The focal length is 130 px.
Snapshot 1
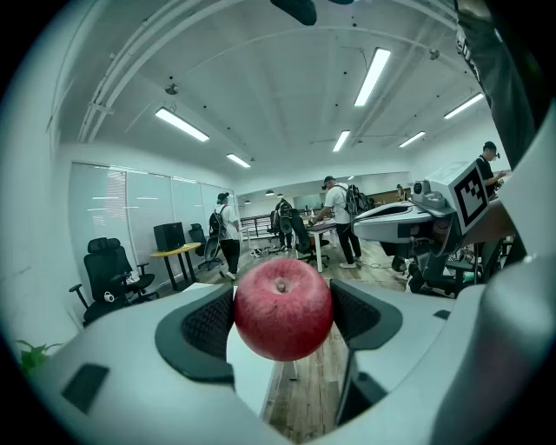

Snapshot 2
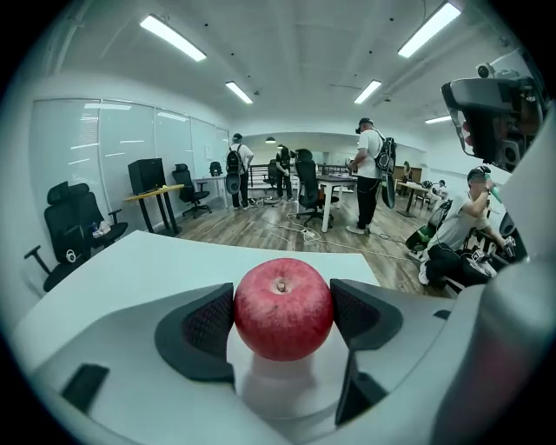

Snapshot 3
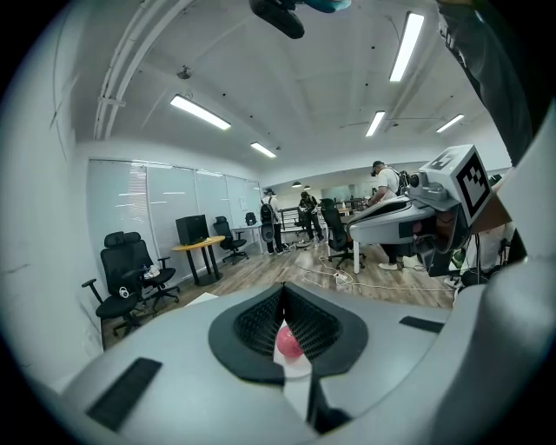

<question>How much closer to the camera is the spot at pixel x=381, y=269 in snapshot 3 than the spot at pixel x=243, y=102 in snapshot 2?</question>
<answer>186 cm.</answer>
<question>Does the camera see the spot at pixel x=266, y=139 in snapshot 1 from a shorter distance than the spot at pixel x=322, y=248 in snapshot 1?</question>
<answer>No.</answer>
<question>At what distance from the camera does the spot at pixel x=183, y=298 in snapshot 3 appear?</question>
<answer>About 157 cm.</answer>
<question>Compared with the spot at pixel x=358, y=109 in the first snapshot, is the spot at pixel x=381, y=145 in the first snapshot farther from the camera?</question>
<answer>Yes.</answer>
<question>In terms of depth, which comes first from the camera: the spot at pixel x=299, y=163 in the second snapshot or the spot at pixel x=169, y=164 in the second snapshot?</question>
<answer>The spot at pixel x=299, y=163 in the second snapshot.</answer>
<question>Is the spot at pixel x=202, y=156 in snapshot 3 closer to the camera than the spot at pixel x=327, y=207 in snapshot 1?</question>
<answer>No.</answer>
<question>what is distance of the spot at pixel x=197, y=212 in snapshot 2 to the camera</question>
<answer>About 274 cm.</answer>
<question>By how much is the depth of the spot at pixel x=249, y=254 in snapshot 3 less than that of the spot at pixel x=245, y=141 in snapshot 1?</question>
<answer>55 cm.</answer>
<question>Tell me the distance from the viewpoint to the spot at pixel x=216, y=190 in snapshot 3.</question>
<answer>About 321 cm.</answer>
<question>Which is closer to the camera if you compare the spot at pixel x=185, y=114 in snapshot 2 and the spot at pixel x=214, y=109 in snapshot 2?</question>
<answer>The spot at pixel x=185, y=114 in snapshot 2.</answer>
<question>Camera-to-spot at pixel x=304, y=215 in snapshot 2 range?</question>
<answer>About 234 cm.</answer>
